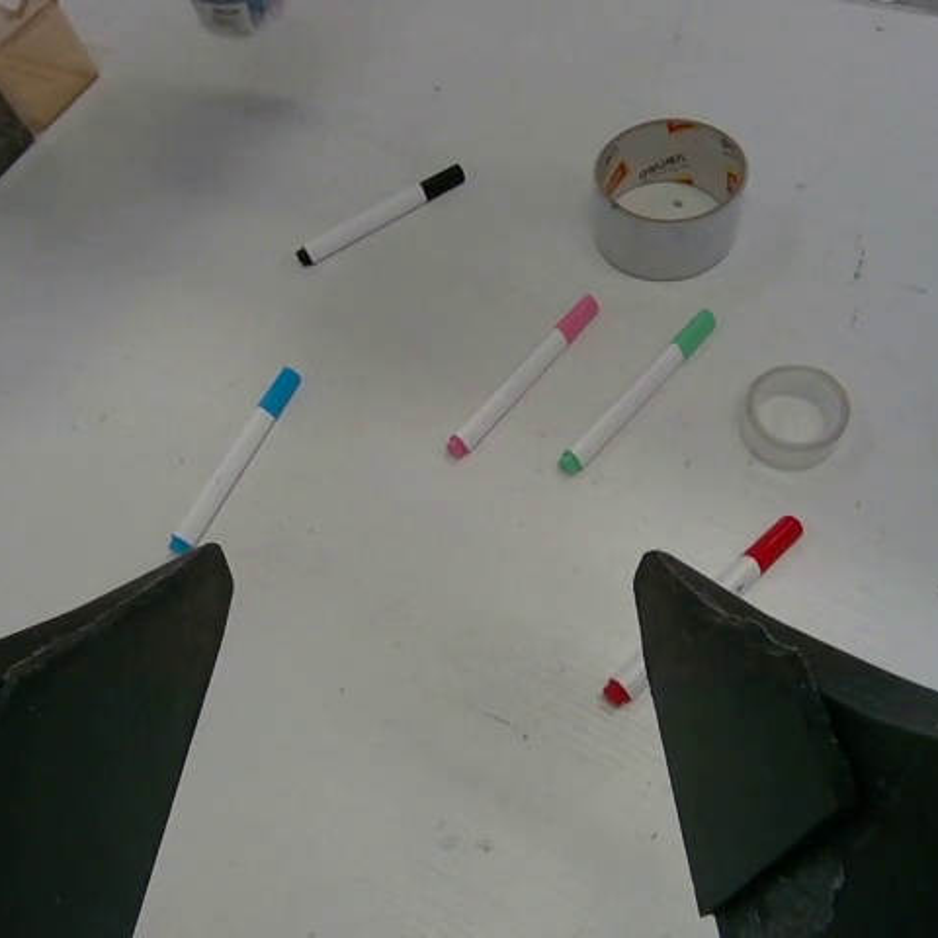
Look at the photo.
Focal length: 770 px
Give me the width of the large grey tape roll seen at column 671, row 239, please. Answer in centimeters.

7.7 centimeters

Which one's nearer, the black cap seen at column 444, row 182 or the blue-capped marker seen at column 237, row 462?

the blue-capped marker

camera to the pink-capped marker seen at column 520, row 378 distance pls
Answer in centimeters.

42.1 centimeters

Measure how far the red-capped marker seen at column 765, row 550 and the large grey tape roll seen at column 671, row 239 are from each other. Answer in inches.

6.9 inches

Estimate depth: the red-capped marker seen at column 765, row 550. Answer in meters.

0.356 meters

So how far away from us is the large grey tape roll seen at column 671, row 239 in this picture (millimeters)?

415 millimeters

